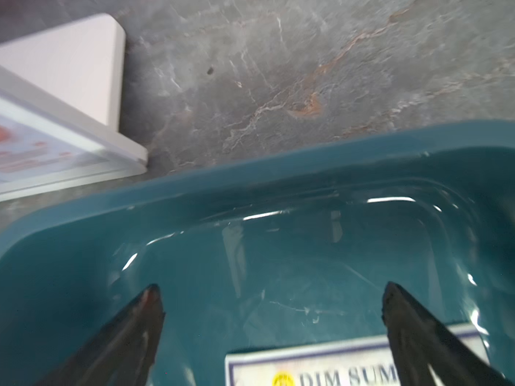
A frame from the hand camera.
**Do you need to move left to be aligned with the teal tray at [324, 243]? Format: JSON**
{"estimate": false}

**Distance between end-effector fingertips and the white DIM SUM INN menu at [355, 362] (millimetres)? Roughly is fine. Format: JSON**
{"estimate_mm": 80}

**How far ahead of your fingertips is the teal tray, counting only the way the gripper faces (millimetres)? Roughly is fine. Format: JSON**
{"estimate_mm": 45}

